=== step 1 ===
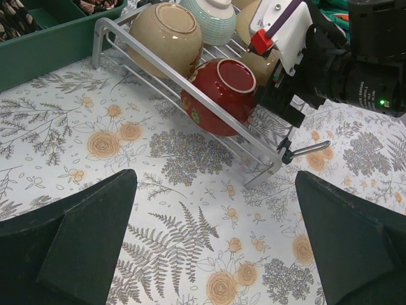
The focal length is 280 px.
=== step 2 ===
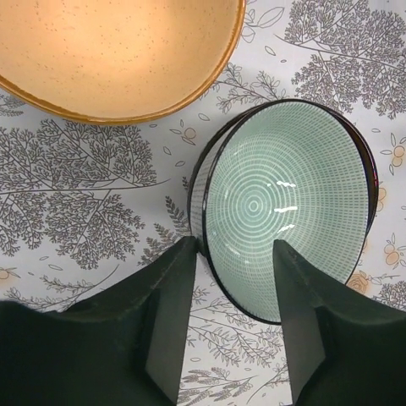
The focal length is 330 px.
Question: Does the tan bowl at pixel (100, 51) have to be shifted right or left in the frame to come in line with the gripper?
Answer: right

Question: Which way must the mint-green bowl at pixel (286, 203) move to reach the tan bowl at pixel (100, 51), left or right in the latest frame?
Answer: left

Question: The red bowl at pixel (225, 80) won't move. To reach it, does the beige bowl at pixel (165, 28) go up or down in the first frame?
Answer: down

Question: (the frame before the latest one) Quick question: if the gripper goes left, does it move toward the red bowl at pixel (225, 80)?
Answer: no

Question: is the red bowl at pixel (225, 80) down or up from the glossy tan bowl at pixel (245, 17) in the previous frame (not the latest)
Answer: down

